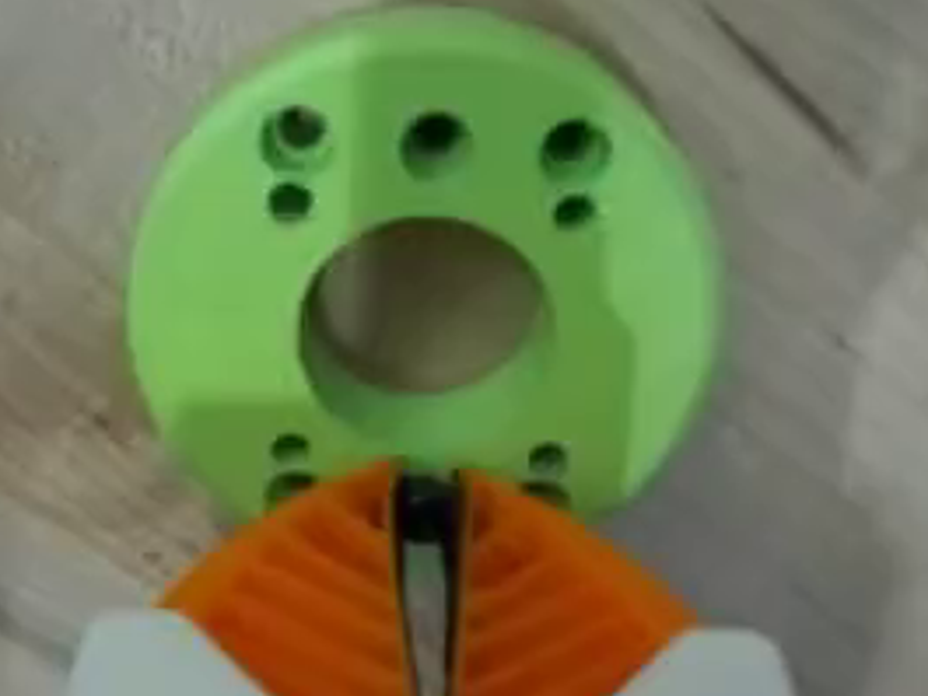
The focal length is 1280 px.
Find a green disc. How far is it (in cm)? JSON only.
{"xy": [425, 117], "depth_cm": 18.0}
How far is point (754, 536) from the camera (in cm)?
22.9
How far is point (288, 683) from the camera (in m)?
0.159
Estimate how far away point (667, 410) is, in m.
0.194
